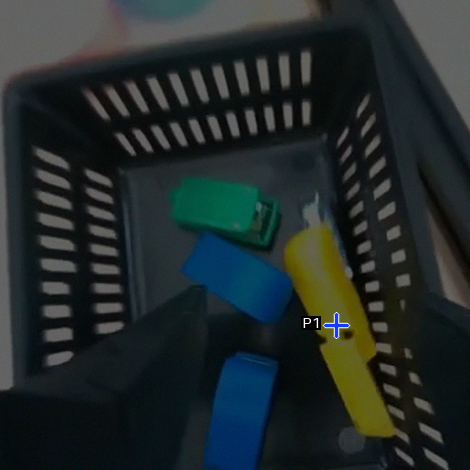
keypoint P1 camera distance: 0.14 m
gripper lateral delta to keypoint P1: Right 0.01 m
